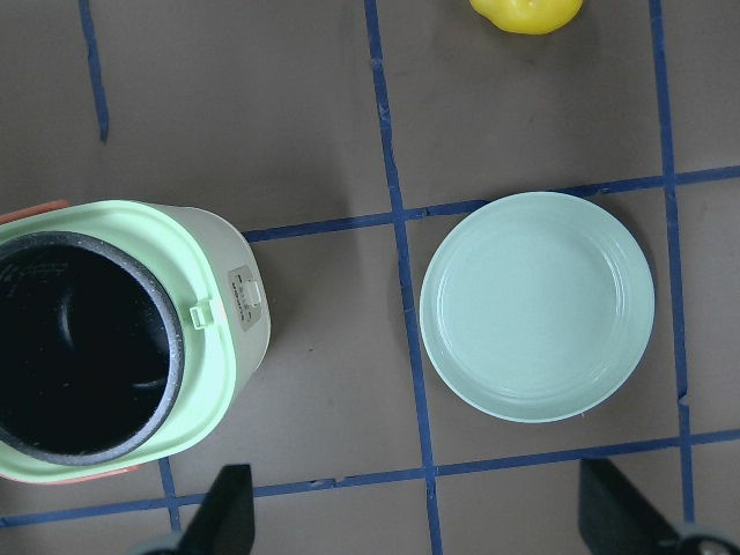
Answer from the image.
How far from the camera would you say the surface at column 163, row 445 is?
32.0 cm, roughly.
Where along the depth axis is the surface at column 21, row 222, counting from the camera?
It's about 30.3 cm away.
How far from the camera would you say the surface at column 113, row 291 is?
I'd say 42.8 cm.
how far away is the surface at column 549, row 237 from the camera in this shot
That's 46.5 cm.
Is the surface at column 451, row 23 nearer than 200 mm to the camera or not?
No
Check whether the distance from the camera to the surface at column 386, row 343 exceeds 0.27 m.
Yes
